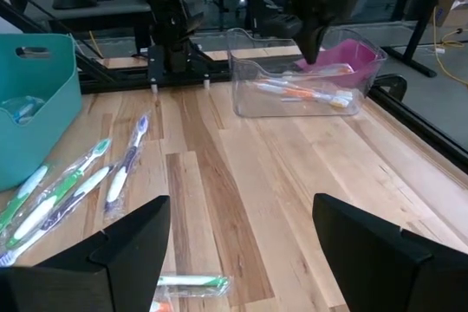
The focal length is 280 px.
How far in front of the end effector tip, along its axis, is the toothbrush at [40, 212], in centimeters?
18.1 centimeters.
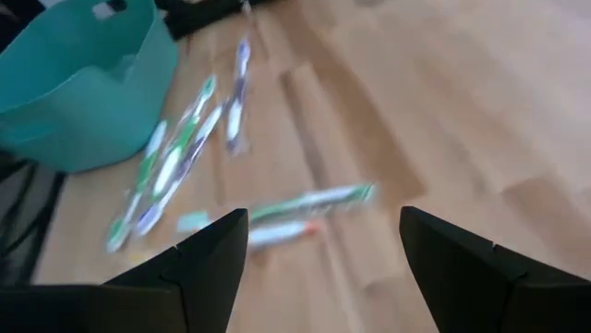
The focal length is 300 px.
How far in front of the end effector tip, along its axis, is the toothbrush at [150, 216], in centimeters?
18.0 centimeters.
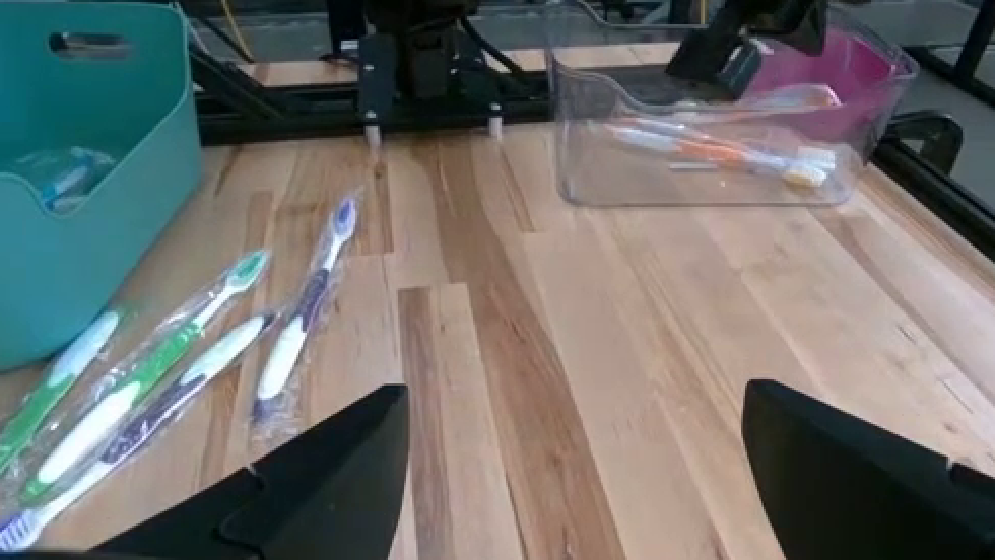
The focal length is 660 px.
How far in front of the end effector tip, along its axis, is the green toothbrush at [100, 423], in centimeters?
18.0 centimeters.
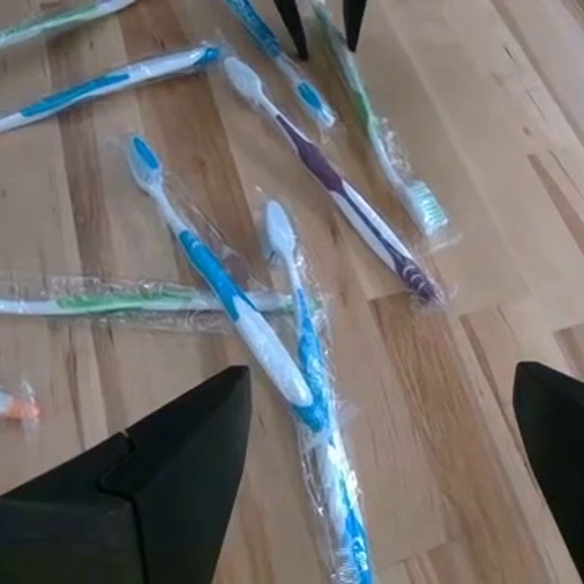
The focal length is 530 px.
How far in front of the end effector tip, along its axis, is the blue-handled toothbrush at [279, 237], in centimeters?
16.6 centimeters.
